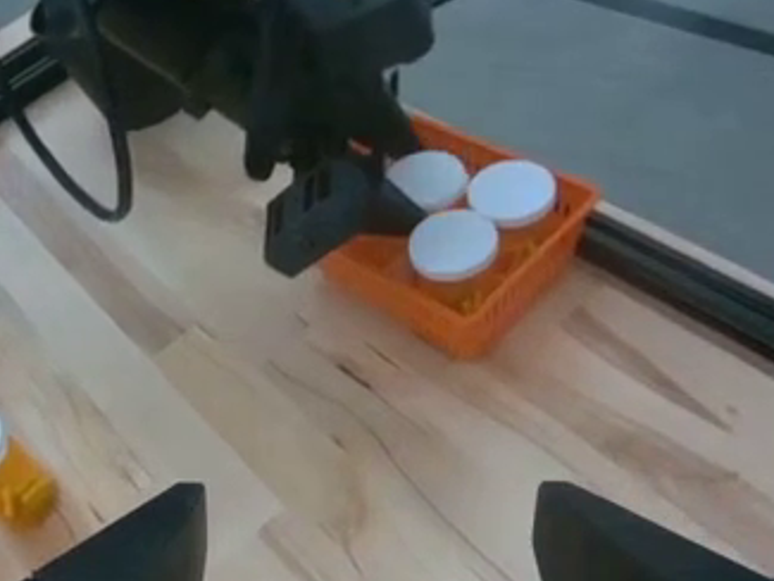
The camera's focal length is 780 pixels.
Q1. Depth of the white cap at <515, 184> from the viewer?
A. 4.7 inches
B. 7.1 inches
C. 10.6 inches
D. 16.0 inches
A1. D

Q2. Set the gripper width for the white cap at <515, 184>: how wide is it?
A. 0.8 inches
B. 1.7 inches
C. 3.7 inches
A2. B

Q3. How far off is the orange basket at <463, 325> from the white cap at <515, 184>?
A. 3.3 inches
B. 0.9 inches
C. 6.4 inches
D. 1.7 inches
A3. A

